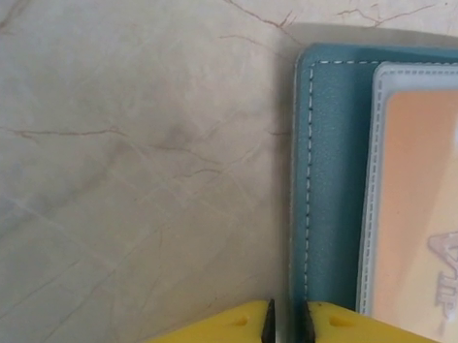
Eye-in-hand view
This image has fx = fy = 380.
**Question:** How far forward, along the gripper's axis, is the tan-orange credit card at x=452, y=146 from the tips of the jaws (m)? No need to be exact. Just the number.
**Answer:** 0.02

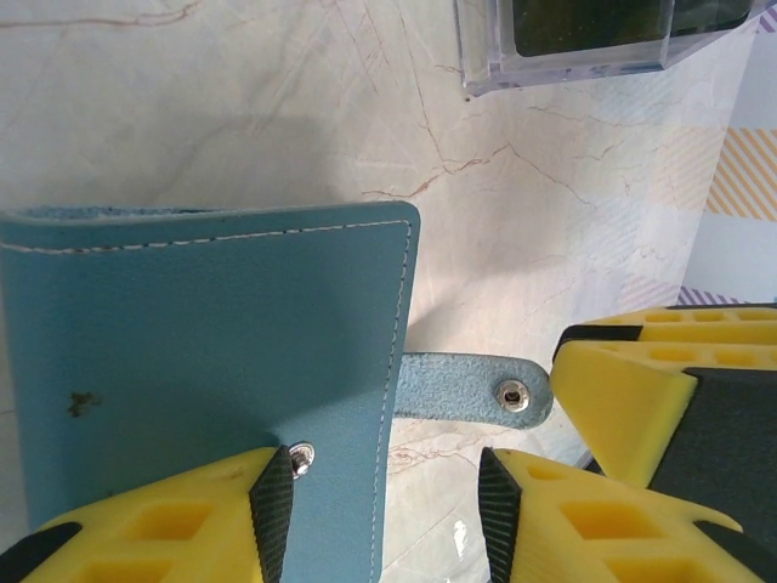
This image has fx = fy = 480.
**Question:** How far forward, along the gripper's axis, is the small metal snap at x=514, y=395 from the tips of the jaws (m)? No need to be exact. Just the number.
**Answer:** 0.04

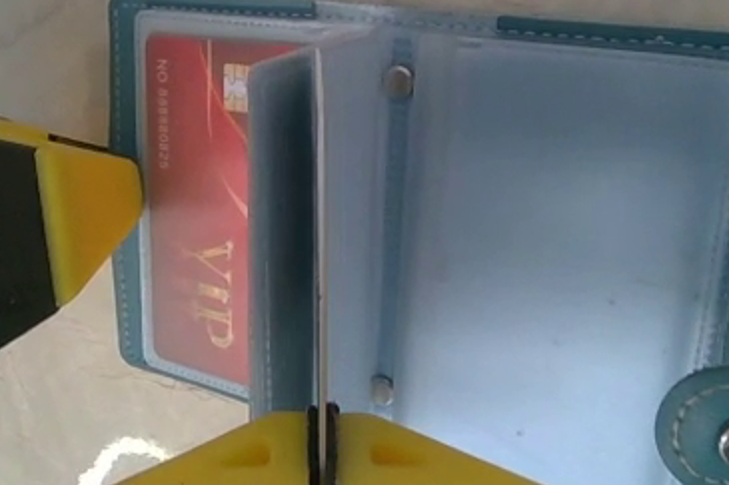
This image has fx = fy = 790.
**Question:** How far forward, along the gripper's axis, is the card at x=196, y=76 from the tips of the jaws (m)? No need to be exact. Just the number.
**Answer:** 0.11

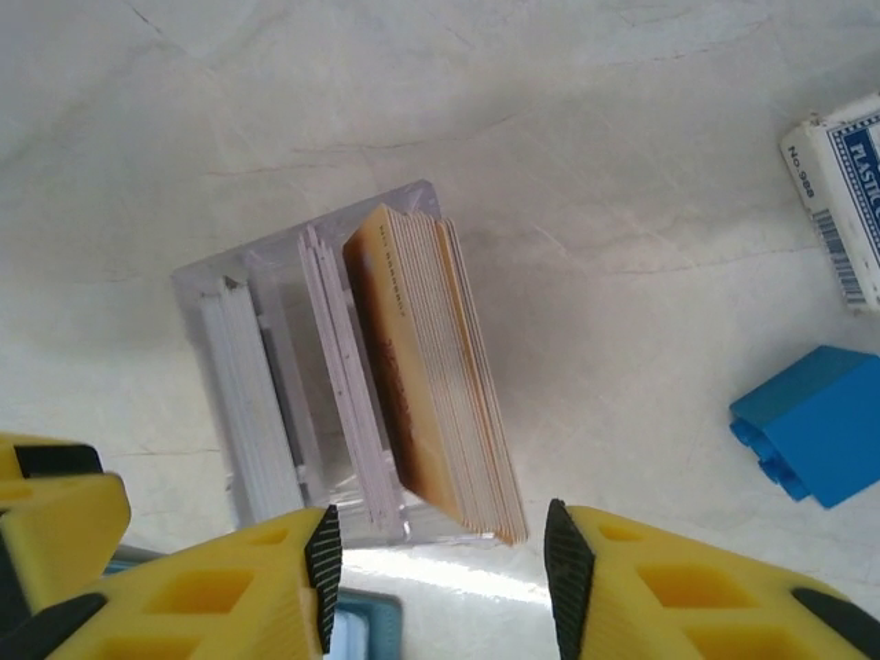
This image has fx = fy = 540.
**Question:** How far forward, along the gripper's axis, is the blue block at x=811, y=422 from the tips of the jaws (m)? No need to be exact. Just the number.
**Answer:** 0.07

